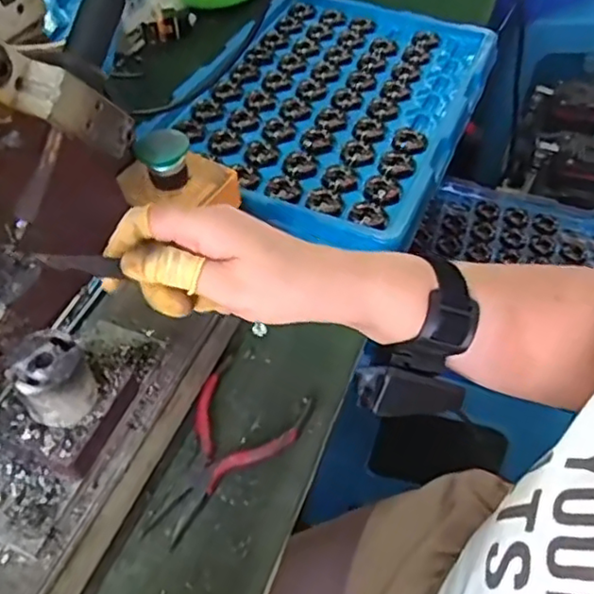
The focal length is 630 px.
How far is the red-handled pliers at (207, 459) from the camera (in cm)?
38.9
